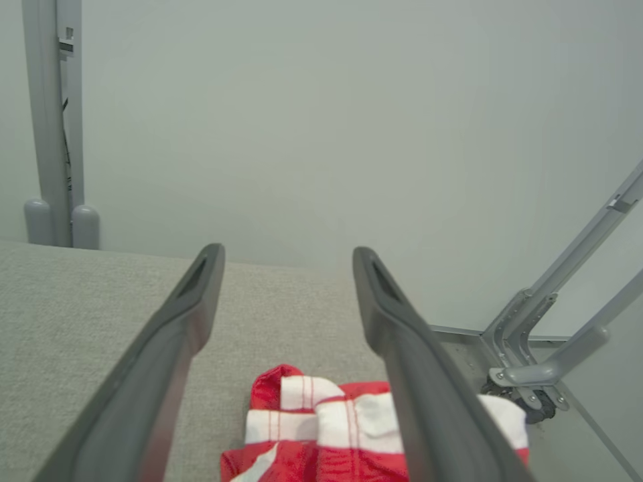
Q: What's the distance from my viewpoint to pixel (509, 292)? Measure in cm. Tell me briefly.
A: Along the camera's viewing axis, pixel (509, 292) is 83.7cm out.
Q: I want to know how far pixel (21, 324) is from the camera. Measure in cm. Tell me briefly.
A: The depth of pixel (21, 324) is 20.4cm.
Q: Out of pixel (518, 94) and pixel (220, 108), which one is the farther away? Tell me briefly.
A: Of pixel (518, 94) and pixel (220, 108), the one sitting further away is pixel (518, 94).
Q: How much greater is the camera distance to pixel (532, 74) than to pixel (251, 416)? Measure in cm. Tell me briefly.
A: Pixel (532, 74) is more remote from the camera than pixel (251, 416) by 36.4cm.
